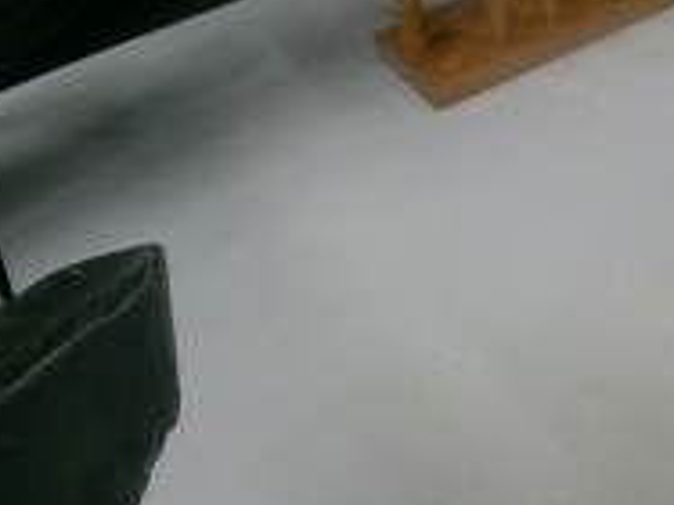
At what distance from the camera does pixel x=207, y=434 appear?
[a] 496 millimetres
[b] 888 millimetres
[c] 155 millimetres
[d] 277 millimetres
d
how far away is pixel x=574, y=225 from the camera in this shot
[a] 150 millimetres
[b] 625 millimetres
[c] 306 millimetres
c
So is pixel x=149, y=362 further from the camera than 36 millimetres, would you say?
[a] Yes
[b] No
a
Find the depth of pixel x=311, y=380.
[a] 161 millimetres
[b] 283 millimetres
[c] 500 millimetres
b
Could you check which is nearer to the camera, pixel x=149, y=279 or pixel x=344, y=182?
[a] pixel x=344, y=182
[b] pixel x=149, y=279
b
